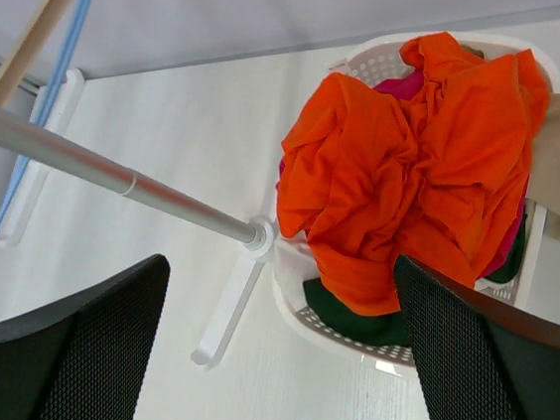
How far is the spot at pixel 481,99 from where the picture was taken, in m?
The camera is 0.290 metres from the spot at pixel 481,99.
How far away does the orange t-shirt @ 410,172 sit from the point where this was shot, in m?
0.325 metres or so.
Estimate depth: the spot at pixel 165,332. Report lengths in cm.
Approximately 56.1 centimetres.
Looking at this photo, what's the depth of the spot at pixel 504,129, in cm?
It's roughly 29.6 centimetres from the lens.
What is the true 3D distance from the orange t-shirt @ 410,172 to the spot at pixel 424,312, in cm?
22.5 centimetres
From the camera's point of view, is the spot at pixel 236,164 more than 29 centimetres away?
Yes
